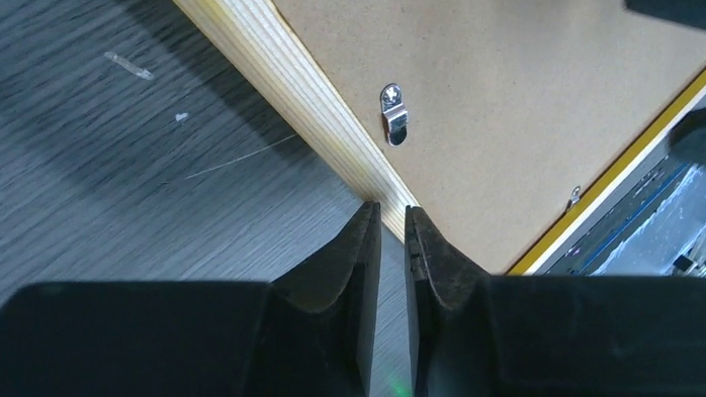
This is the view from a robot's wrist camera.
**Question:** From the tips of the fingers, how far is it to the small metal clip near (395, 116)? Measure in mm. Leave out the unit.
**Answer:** 32

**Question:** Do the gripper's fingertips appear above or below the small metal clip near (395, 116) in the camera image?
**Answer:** below

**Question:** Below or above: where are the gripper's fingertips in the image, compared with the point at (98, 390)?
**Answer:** above

